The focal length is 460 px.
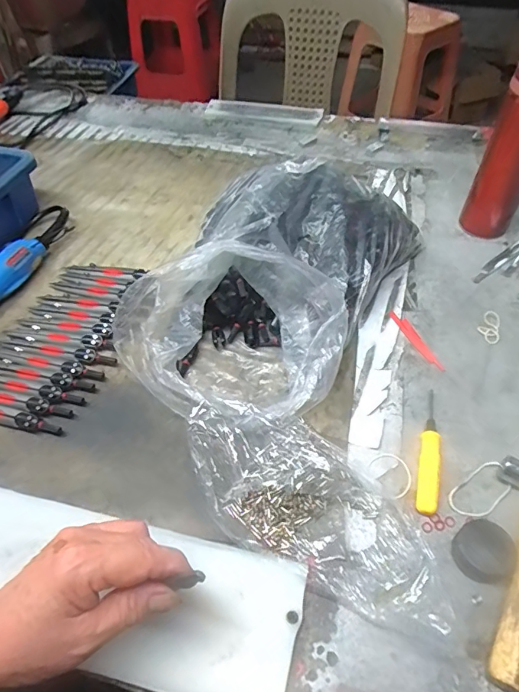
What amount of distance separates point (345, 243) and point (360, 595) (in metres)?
0.314

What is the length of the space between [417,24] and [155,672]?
194.0 centimetres

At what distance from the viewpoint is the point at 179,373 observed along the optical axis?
43.6cm

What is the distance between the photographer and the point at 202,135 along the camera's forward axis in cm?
73.7

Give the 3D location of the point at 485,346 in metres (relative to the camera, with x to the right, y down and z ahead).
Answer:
(0.230, 0.001, 0.465)

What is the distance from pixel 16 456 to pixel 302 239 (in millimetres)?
338

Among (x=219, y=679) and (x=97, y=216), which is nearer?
(x=219, y=679)

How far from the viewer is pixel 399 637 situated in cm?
30.6

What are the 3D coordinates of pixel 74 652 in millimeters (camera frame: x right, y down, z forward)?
(-93, 154, 230)

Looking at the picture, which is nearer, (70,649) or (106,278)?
(70,649)

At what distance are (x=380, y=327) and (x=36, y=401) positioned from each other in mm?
345

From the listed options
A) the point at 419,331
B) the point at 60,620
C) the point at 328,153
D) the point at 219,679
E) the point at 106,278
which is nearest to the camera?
the point at 60,620

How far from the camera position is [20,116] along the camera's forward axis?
79.3cm

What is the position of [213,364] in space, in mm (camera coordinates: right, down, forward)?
(-45, 18, 453)

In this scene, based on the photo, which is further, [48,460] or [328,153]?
[328,153]

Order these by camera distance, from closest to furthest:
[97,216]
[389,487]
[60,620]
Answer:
[60,620] → [389,487] → [97,216]

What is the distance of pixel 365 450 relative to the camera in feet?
1.292

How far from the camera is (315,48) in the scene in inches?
38.29

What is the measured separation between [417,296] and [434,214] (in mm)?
159

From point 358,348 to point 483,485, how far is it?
0.166m

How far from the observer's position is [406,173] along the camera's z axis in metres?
0.658

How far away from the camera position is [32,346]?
46.9 centimetres

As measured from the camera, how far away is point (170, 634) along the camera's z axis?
30.0 centimetres
